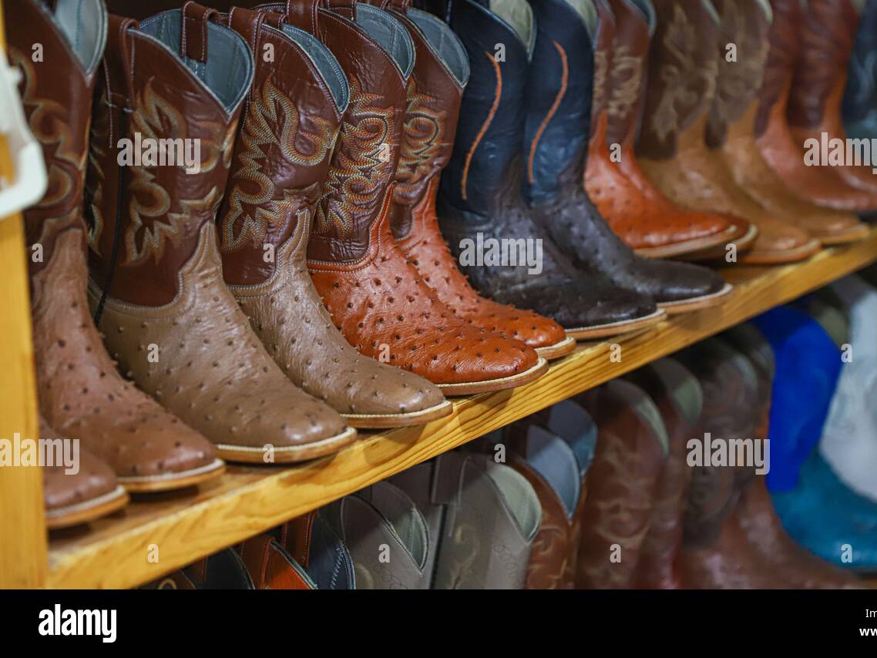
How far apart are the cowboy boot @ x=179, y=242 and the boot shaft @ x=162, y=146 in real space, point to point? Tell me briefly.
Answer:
Approximately 0.08 meters.
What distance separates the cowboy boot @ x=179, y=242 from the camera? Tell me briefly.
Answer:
1.43 meters, roughly.
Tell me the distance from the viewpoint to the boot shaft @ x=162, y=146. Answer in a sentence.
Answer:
It's 1.40 meters away.
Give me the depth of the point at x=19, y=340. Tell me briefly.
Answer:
Looks like 1.22 meters.
